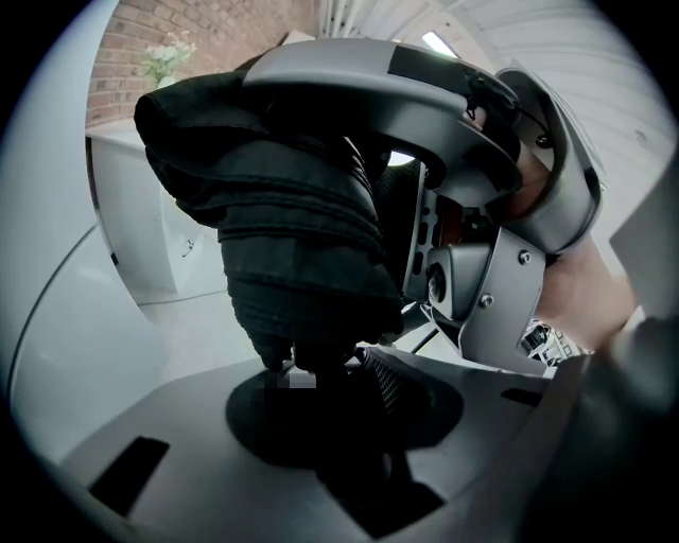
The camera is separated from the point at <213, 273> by 85.8 centimeters.
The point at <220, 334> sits 67.8 centimeters from the camera.
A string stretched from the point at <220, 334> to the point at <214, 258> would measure 53.1 centimeters.
